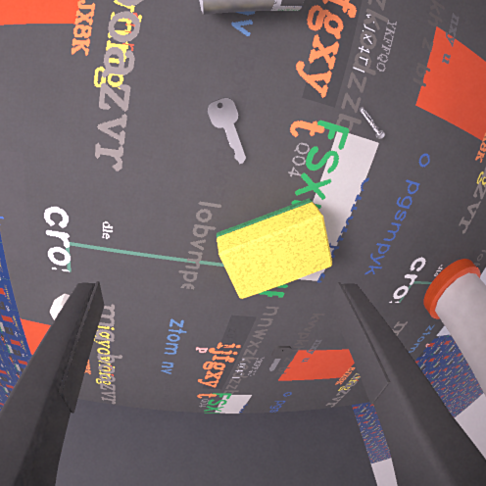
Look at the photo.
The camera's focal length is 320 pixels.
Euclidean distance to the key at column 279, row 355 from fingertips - 305 mm.
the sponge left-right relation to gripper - Right.
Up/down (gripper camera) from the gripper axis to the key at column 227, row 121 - Up.
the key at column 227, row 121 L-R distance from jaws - Right: 15 mm.
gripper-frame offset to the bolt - Right: 129 mm, up: 33 mm, forward: 145 mm.
